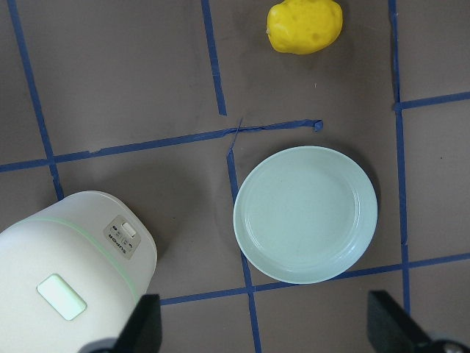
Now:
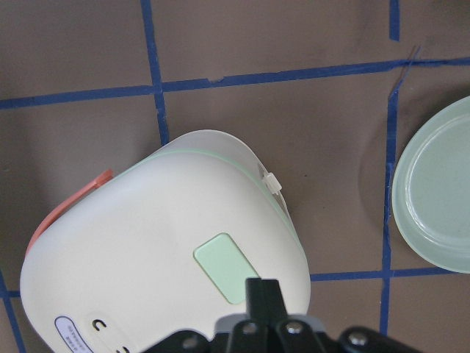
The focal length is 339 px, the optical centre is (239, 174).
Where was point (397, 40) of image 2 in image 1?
[225, 114]
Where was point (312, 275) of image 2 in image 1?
[190, 296]
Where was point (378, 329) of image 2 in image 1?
[251, 336]
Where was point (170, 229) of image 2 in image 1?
[20, 273]
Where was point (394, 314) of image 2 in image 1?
[262, 322]
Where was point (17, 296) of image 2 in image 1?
out of view
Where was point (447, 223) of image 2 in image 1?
[286, 246]
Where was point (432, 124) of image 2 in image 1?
[256, 174]
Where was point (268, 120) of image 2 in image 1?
[139, 178]
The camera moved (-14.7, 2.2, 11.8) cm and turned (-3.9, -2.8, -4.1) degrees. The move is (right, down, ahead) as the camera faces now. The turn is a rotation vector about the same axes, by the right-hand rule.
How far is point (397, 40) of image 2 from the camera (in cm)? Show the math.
Same point in image 1: (225, 114)
Lens distortion: small
Corrected for the turn = (225, 114) rotated by (3.9, 2.8, 4.1) degrees = (247, 90)
Parallax in x = 247 − 397 = -150 px
Pixels from centre = 247 − 239 = 8 px
Depth = (focal length × move right − pixels from centre × move ahead) ÷ parallax = (339 × (-14.7) − 8 × 11.8) ÷ (-150) = (-4983.3 − 94.4) ÷ (-150) = -5077.7 ÷ (-150) = 33.9 cm
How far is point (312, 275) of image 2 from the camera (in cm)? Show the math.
Same point in image 1: (190, 296)
Lens distortion: small
Corrected for the turn = (190, 296) rotated by (3.9, 2.8, 4.1) degrees = (200, 267)
Parallax in x = 200 − 312 = -112 px
Pixels from centre = 200 − 239 = -39 px
Depth = (focal length × move right − pixels from centre × move ahead) ÷ parallax = (339 × (-14.7) − (-39) × 11.8) ÷ (-112) = (-4983.3 − (-460.2)) ÷ (-112) = -4523.1 ÷ (-112) = 40.4 cm
